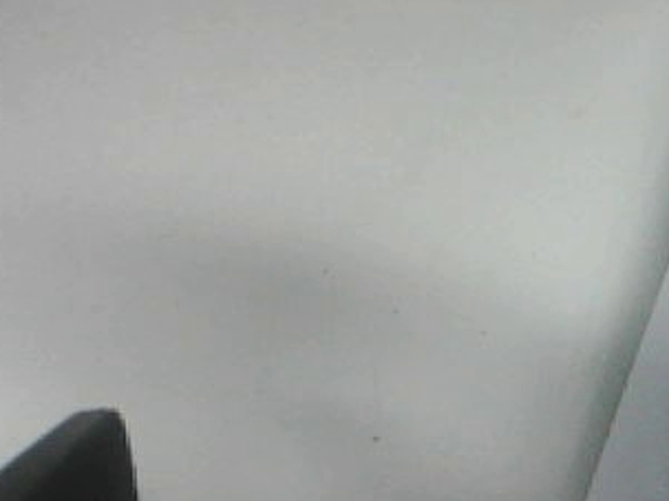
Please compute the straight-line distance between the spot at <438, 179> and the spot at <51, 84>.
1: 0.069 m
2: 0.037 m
1
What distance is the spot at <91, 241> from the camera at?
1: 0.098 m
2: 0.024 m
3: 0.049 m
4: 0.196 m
4
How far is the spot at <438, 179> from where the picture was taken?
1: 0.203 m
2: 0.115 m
1
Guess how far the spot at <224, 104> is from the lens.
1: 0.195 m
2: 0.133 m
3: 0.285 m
1
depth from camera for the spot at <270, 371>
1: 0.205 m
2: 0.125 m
1
